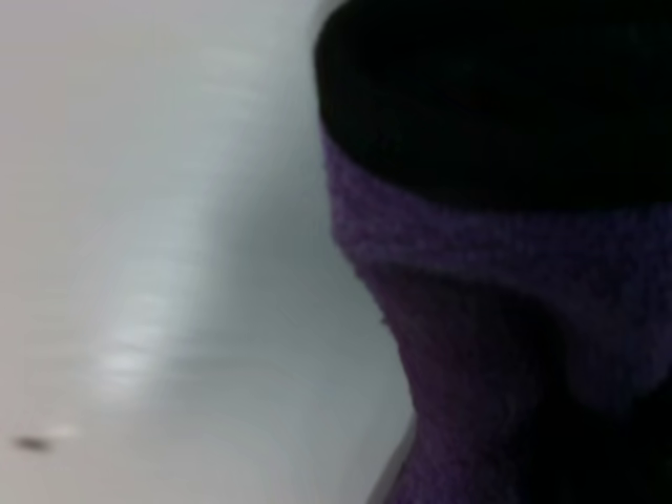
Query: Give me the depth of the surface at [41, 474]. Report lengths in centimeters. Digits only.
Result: 11.7
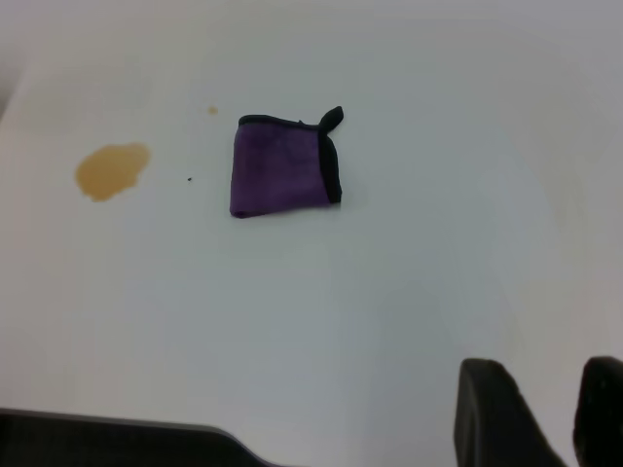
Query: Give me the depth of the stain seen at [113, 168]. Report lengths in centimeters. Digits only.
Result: 60.1
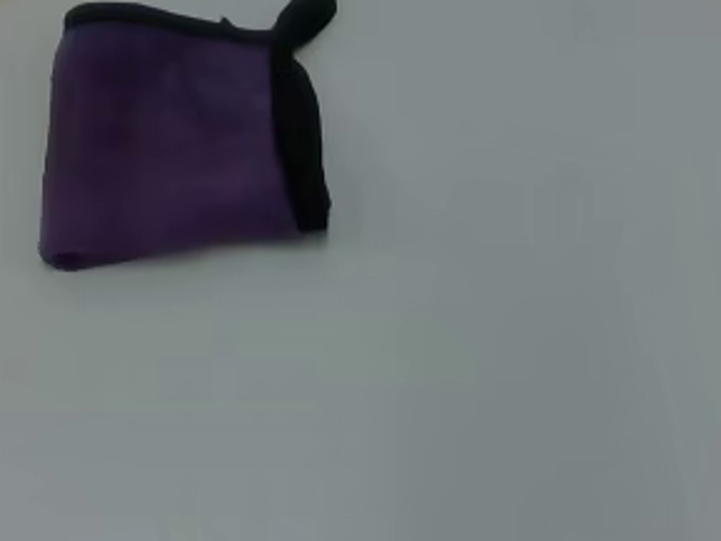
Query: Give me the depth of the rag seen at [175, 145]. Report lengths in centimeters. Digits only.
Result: 57.1
